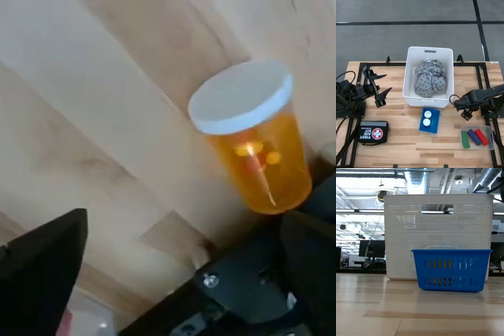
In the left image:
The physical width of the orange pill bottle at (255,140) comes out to 3.8 centimetres.
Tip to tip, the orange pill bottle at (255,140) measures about 7.5 centimetres.
